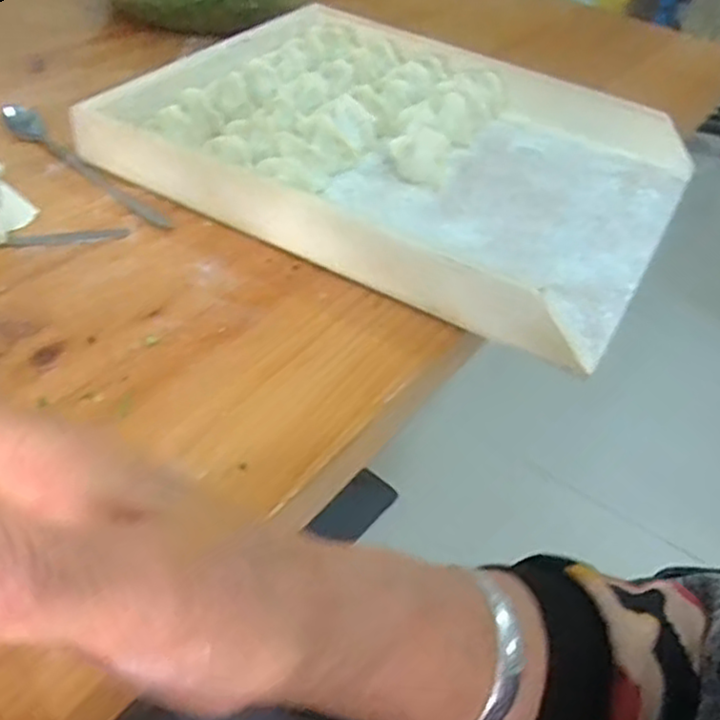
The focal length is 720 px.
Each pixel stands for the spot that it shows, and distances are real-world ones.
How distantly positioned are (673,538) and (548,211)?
4.833ft

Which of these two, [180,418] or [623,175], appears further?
[623,175]

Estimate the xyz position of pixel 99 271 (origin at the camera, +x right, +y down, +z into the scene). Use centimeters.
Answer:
(-15.0, -5.1, 40.9)

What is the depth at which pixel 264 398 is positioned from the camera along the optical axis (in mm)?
354

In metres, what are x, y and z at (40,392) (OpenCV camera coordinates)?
(-0.153, 0.016, 0.338)

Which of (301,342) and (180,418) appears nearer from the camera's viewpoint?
(180,418)

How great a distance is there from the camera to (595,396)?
5.424ft

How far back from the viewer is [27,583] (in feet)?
0.425

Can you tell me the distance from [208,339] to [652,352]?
4.531 feet

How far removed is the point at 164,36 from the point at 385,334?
41.0 cm

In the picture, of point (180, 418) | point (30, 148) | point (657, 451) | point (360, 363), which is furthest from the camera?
point (657, 451)

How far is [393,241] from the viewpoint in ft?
1.300

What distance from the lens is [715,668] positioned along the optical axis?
0.277 meters

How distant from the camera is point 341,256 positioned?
42.1 centimetres

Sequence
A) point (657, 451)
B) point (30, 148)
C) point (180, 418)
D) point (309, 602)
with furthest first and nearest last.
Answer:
point (657, 451)
point (30, 148)
point (180, 418)
point (309, 602)

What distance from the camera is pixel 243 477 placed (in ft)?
1.047

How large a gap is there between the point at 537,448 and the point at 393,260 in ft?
4.756

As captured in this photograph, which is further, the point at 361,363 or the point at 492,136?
the point at 492,136

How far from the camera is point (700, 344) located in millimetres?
1506

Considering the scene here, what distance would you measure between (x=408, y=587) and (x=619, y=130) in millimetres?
479

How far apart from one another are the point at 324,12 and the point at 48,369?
43.9 cm

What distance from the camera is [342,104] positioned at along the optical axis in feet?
1.686

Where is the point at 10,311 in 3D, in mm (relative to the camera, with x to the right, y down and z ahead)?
(-186, -26, 376)
